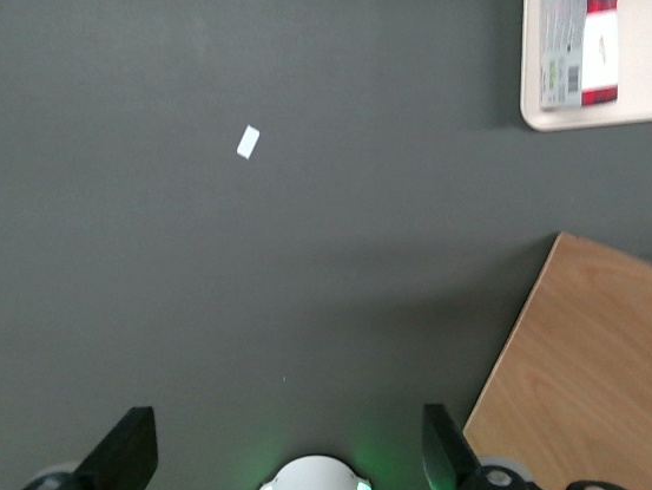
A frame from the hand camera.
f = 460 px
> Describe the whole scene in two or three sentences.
A plain dark grey surface fills most of the view, with a small white rectangular piece lying on it. A pale tray holding a red and white package is at the top right, and a brown wood-grain panel is at the lower right. Black gripper parts and a rounded white object with a green glow beside it show along the bottom edge.
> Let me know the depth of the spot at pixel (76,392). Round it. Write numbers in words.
Sixty-nine centimetres
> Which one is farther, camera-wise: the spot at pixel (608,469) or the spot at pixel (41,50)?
The spot at pixel (41,50)
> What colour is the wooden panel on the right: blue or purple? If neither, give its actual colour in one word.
Brown
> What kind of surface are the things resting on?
They are on a smooth, plain dark grey surface.
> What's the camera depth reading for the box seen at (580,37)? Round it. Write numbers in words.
Fifty-four centimetres
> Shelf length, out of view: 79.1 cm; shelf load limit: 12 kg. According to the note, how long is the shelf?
79.1 cm
